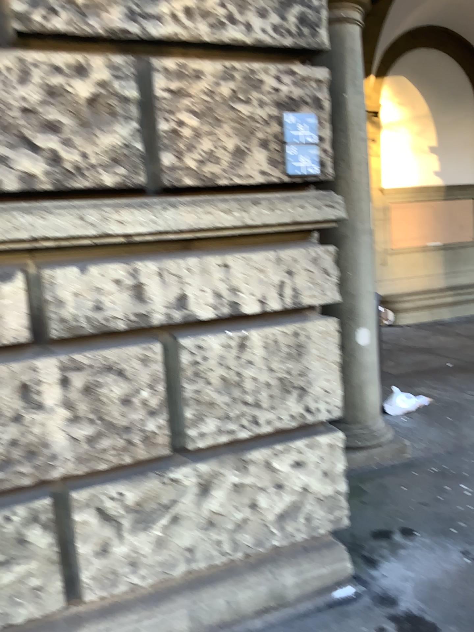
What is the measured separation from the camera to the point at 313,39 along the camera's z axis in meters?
2.10

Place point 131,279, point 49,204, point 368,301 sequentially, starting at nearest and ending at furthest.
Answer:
point 49,204
point 131,279
point 368,301

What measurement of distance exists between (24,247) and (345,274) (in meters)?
2.23

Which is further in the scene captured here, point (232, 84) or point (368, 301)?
point (368, 301)

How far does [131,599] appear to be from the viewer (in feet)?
6.78

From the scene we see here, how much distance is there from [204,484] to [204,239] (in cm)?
97

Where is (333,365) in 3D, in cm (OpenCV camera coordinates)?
(42, 24, 227)

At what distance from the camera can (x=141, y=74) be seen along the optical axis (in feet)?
6.05

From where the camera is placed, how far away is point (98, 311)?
6.14ft

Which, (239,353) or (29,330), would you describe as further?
(239,353)

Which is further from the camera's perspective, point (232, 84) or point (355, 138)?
point (355, 138)

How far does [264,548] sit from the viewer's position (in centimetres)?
222

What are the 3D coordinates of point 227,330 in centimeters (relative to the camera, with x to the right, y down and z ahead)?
(-4, 9, 210)

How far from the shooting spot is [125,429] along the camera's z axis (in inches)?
76.5

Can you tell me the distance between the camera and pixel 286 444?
2.21m

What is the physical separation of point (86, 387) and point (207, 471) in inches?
23.6

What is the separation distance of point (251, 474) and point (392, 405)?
3.03 metres

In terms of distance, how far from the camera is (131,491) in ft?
6.52

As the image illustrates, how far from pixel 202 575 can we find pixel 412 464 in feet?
6.47

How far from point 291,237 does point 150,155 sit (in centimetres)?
66

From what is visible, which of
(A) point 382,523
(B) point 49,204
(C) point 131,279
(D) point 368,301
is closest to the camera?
(B) point 49,204

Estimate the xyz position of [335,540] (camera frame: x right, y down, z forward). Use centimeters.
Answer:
(50, 117, 264)

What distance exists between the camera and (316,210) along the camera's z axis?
6.91ft
